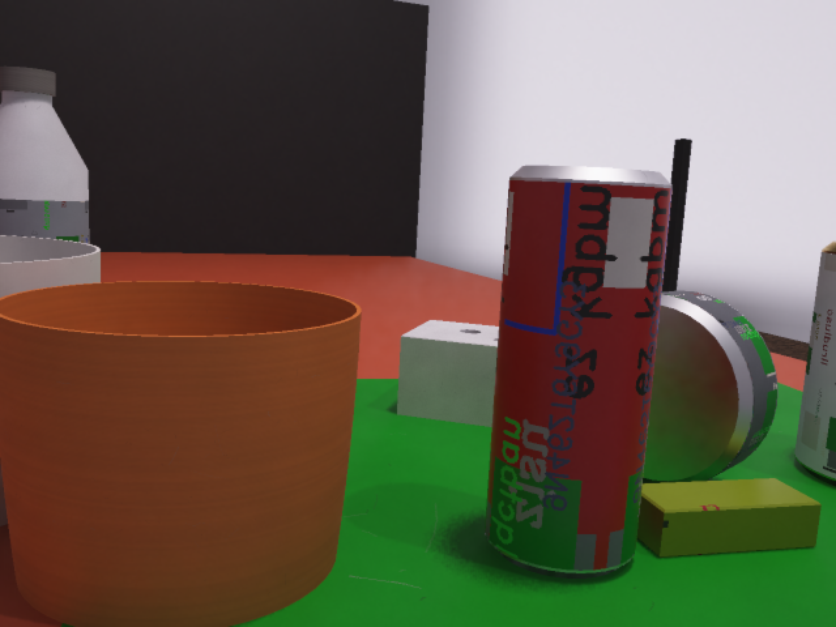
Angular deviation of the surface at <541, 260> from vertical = 0°
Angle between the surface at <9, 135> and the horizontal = 62°
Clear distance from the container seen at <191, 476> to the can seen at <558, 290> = 4.8 cm
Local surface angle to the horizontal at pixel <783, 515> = 90°
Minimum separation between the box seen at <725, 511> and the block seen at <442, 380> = 12.3 cm
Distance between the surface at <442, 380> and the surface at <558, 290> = 19.3 cm
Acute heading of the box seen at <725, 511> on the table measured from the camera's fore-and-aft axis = 76°
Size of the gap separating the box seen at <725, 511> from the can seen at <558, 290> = 0.7 cm
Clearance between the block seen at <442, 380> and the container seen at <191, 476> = 13.3 cm
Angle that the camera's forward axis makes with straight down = 81°
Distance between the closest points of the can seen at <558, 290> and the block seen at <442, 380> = 11.4 cm
